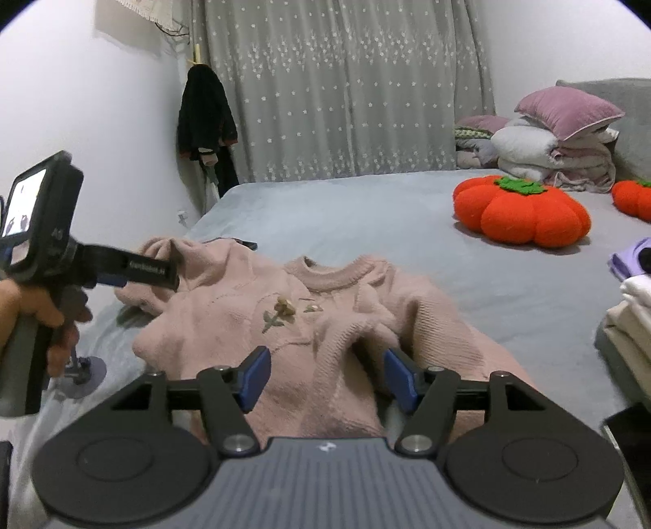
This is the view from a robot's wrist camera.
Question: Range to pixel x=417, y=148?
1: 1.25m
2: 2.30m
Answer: 2

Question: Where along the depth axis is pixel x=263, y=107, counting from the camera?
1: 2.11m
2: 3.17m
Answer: 1

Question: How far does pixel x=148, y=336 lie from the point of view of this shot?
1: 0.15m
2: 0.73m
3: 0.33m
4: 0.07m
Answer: 3

